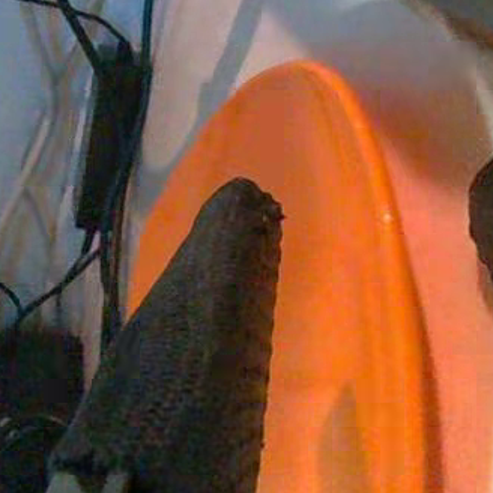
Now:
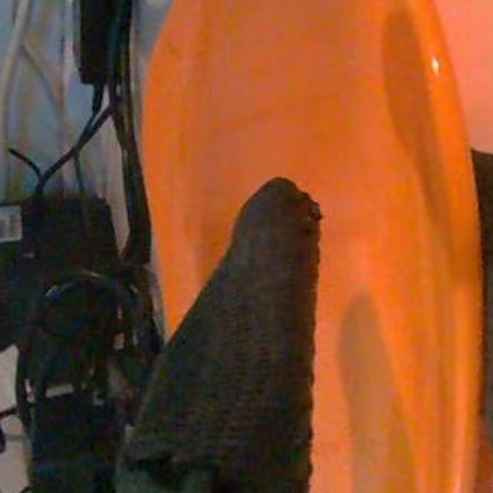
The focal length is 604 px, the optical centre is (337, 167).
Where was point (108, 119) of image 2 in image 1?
[95, 261]
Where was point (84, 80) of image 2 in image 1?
[78, 224]
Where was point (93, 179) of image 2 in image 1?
[71, 319]
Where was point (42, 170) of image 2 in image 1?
[23, 305]
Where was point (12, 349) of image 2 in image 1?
out of view
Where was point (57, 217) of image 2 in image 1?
[29, 353]
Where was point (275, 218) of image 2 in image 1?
on the gripper
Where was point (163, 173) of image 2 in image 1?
hidden
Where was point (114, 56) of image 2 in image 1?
[110, 207]
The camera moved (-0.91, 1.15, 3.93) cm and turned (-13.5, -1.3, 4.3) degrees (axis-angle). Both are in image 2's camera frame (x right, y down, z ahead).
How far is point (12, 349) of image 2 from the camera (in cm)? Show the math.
Match in image 1: out of view, so can't triangulate
Depth by eye ≈ 47.3 cm
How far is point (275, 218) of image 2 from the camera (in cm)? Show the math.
Match in image 1: it moves with the camera, so can't triangulate
Depth by eye ≈ 8.4 cm
